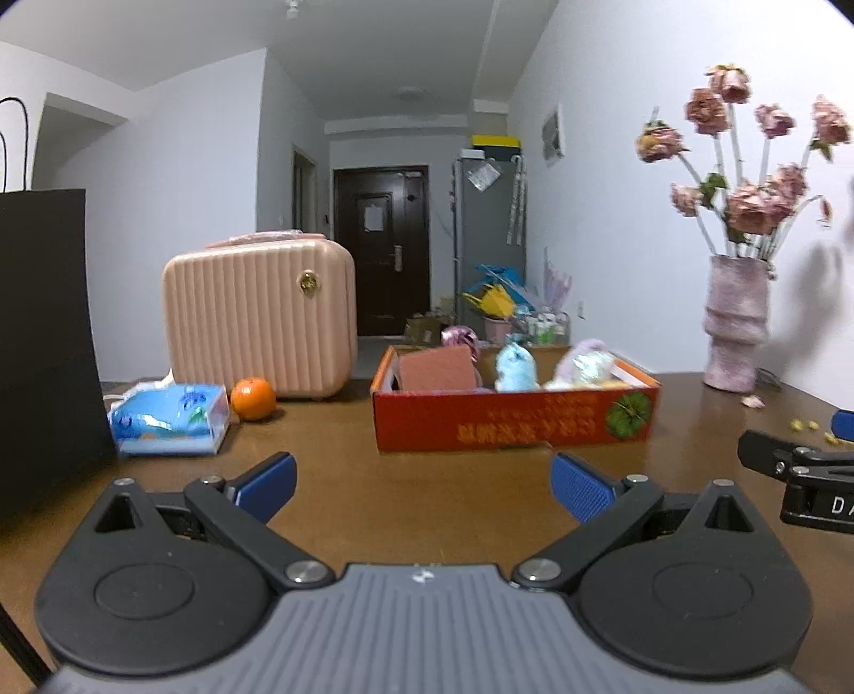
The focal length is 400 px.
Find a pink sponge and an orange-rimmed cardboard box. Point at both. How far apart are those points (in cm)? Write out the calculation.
Pink sponge: pixel (443, 367), depth: about 54.3 cm
Orange-rimmed cardboard box: pixel (410, 423), depth: about 41.6 cm
Offset in the image plane: about 6.8 cm
Depth offset = 54.3 - 41.6 = 12.7 cm
Total distance = sqrt(offset in the image plane^2 + depth offset^2) = sqrt(6.8^2 + 12.7^2) = 14.4 cm
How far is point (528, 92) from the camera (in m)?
2.49
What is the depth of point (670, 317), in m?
1.13
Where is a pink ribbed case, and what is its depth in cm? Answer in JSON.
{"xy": [271, 312], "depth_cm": 54.3}
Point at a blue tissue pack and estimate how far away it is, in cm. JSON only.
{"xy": [182, 418], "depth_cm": 38.9}
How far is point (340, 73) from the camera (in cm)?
287.4
